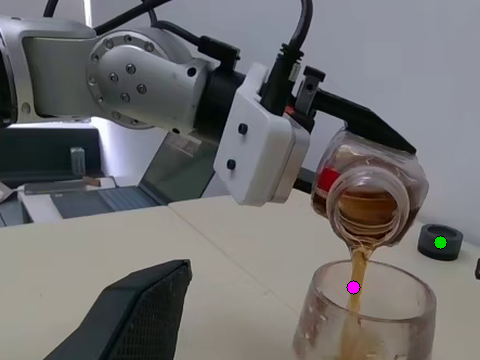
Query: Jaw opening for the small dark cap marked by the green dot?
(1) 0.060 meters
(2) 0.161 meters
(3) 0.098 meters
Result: (1) 0.060 meters
